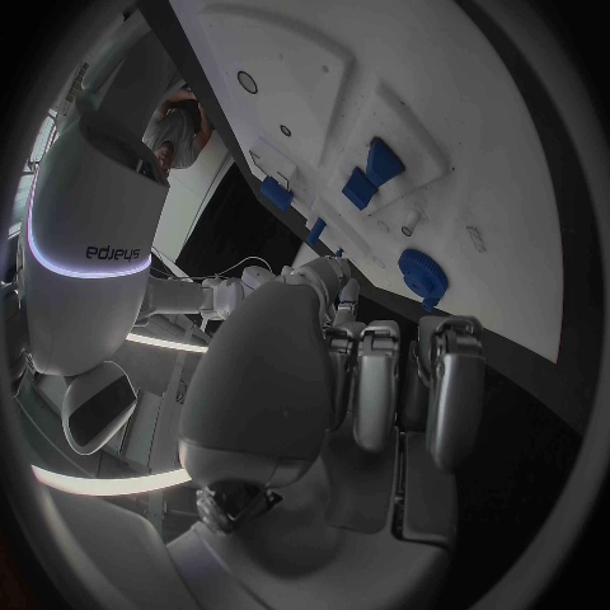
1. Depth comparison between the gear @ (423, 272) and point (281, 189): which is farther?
point (281, 189)
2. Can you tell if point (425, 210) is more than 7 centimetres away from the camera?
yes
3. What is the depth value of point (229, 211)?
136 centimetres
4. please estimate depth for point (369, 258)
29 centimetres
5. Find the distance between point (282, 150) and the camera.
18 centimetres
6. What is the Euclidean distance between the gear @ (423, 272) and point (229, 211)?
159 centimetres
